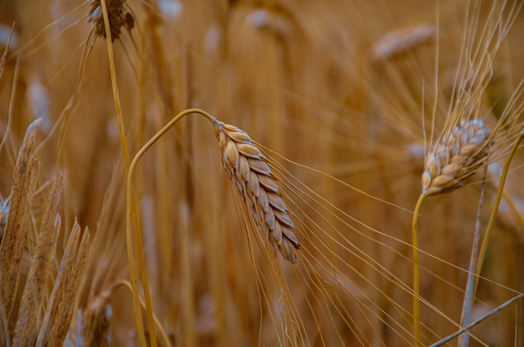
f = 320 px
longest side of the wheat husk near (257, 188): 0.06 metres
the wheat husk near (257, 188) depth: 0.12 metres
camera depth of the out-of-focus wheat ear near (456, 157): 0.15 metres
